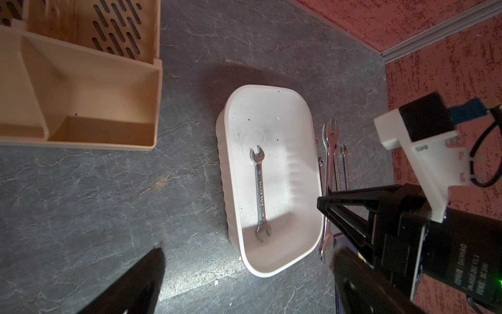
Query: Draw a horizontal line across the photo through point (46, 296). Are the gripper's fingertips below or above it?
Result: In the photo, the gripper's fingertips are above point (46, 296).
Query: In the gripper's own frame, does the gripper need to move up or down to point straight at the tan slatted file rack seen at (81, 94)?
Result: It's up.
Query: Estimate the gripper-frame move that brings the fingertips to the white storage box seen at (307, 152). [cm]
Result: Go 10 cm right, 5 cm down and 22 cm forward.
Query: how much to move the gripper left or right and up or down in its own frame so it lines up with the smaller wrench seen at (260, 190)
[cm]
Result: In gripper coordinates, pointing the fingers straight at the smaller wrench seen at (260, 190) calls for a shift of 2 cm right and 10 cm down.
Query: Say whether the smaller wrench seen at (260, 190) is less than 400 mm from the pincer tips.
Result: Yes.
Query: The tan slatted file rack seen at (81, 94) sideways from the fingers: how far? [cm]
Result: That's 18 cm left.
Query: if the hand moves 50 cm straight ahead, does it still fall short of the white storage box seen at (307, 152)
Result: No.
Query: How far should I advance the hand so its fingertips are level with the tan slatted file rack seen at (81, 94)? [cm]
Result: That'd be 14 cm.
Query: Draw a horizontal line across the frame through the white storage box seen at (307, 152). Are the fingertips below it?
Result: Yes.
